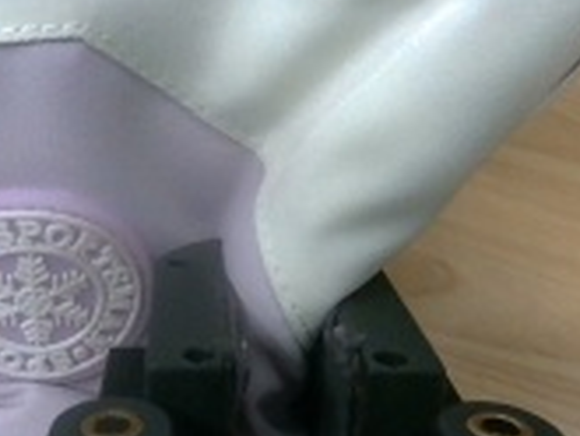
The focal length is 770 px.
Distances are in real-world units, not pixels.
the spot at 152,100 / the spot at 43,388 distance:
0.038 meters
the spot at 356,328 camera distance:
0.082 meters
camera-to-spot at 43,388 distance:
0.090 meters
the spot at 423,26 distance from lens:
0.077 meters
viewer distance to the spot at 402,427:
0.076 meters
depth to the spot at 184,286:
0.085 meters
